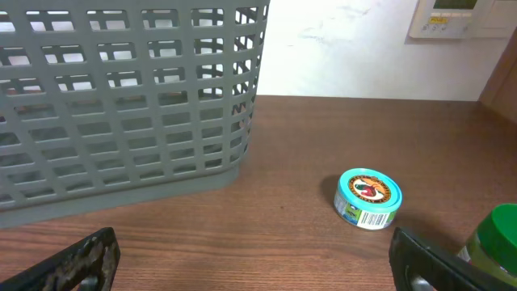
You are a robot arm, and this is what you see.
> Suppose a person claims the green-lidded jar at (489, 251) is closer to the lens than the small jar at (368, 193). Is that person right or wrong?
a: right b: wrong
a
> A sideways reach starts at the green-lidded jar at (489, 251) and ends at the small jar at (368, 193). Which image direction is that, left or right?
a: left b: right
a
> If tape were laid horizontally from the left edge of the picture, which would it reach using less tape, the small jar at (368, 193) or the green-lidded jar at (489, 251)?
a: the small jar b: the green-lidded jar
a
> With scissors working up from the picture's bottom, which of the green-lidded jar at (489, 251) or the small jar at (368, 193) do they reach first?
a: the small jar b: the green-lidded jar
b
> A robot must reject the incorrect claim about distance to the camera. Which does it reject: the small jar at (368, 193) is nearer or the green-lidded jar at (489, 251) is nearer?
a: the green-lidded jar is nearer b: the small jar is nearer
b
